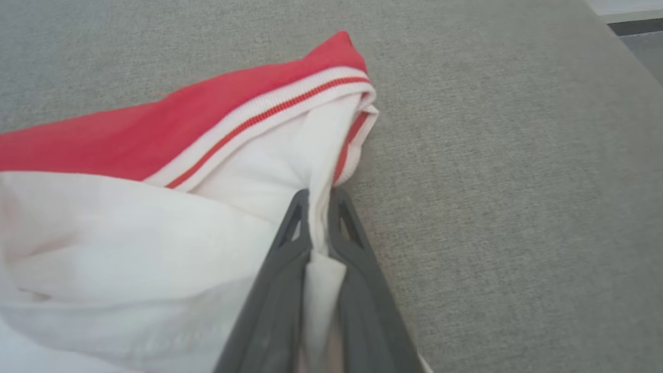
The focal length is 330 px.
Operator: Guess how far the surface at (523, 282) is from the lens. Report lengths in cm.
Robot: 13.0 centimeters
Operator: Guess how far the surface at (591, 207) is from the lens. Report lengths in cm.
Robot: 14.4 centimeters
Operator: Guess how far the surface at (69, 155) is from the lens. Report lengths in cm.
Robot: 15.5 centimeters
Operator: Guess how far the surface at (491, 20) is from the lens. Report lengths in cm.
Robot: 20.9 centimeters
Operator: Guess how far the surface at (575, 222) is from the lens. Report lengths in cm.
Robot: 14.1 centimeters
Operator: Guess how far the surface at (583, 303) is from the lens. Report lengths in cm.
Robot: 12.5 centimeters
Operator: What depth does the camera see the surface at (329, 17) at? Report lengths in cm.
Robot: 20.9 centimeters
